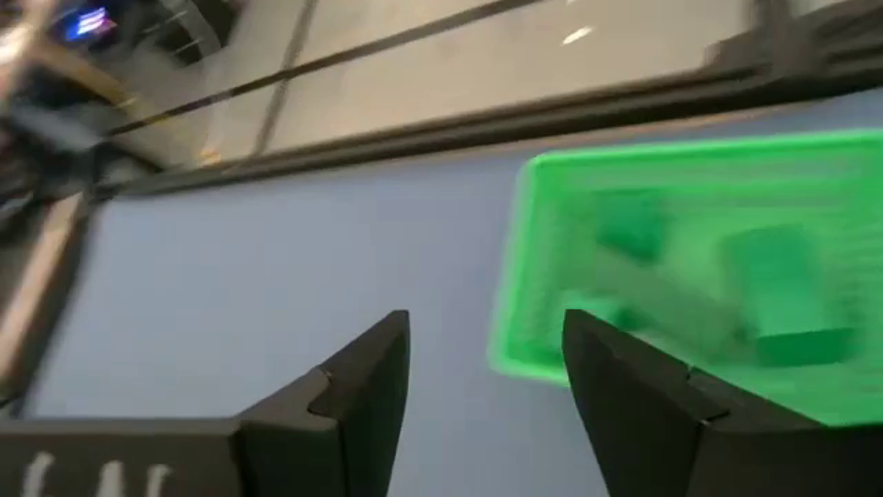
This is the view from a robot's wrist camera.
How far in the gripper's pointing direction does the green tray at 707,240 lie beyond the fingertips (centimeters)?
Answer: 11.7
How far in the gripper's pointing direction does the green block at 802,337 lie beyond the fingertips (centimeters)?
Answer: 5.7
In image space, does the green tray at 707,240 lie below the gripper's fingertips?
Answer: no
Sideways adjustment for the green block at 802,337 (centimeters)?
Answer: right by 13.2
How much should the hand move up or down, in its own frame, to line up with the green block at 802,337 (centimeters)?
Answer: down by 3.8
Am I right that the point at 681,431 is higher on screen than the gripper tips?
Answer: no
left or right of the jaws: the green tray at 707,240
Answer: right
